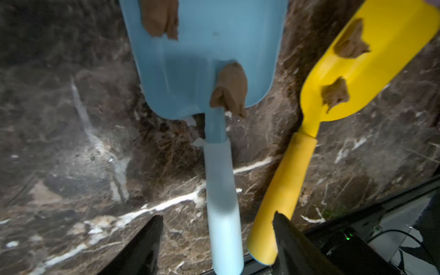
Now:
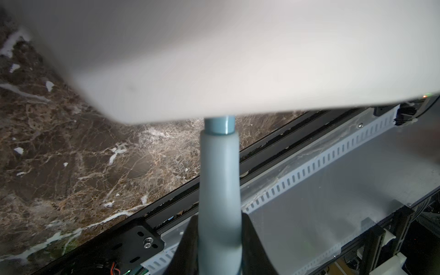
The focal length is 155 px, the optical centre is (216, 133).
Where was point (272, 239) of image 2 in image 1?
out of view
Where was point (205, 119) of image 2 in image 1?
moved
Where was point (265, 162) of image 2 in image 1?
out of view
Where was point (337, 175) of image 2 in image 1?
out of view
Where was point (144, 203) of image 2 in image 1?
out of view
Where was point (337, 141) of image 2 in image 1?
out of view
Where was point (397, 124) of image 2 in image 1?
out of view
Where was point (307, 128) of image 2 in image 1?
out of view
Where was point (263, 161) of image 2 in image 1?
out of view
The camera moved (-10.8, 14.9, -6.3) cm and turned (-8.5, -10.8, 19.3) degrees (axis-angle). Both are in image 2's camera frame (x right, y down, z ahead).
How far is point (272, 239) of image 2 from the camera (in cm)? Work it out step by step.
In image 1: out of view, so can't triangulate
Estimated depth ≈ 34.1 cm
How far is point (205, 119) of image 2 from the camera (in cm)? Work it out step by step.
In image 1: it moved, so can't triangulate
Estimated depth ≈ 6.7 cm
